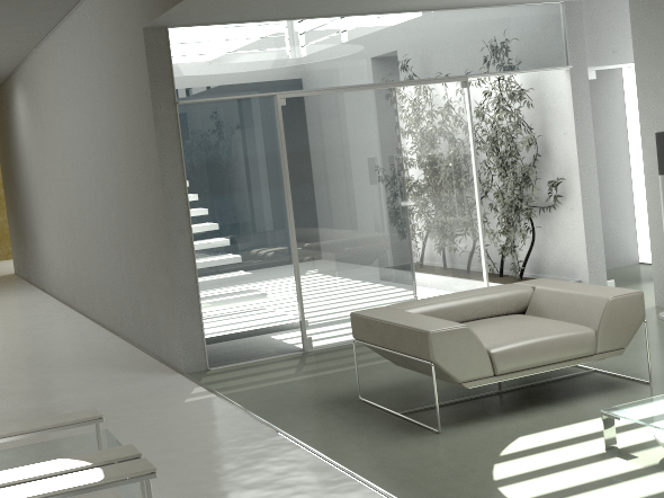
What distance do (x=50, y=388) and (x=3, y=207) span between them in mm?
14767

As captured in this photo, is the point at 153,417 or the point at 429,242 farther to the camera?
the point at 429,242

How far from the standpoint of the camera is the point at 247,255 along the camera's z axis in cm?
796

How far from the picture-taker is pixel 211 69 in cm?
777

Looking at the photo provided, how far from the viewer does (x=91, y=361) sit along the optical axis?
8.74m

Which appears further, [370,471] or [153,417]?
[153,417]

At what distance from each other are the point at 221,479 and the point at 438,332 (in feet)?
4.64

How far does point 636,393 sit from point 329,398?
6.22ft

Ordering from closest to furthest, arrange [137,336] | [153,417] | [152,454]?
[152,454]
[153,417]
[137,336]

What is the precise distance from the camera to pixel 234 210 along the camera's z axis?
790cm

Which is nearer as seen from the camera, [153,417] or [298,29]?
[153,417]

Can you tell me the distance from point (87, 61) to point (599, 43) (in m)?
4.85

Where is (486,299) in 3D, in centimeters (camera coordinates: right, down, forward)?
(99, 32, 652)

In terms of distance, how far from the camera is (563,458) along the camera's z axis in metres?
4.98

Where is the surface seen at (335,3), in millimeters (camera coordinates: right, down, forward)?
(28, -1850, 7518)

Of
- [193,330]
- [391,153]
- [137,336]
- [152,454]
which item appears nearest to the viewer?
[152,454]

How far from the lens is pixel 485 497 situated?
4.54 m

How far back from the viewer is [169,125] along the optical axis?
7650 mm

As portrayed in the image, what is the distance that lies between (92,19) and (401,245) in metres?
3.55

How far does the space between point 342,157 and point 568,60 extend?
8.00ft

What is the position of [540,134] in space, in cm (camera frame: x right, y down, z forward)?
(199, -110, 969)

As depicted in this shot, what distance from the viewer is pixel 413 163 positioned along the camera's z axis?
8.50 meters

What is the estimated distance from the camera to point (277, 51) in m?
7.99
